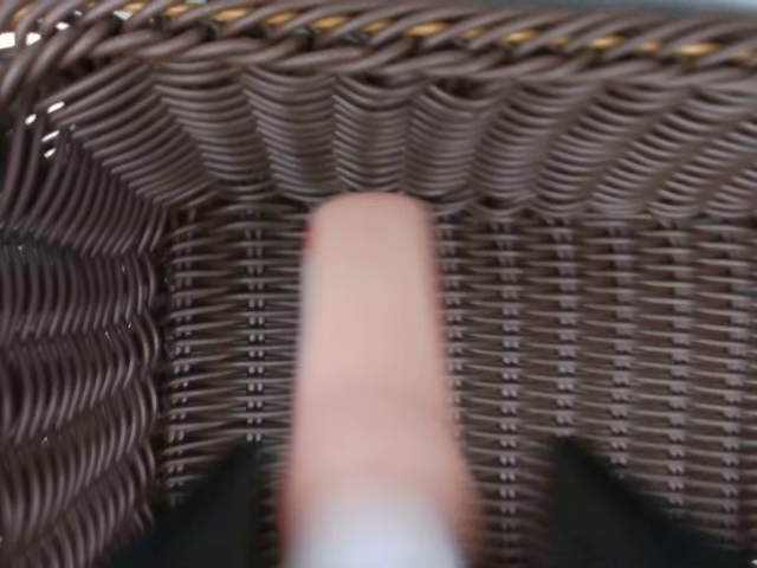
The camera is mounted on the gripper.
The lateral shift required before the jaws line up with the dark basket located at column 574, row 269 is 6 cm right.
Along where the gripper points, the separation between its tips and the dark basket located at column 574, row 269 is 13 cm.
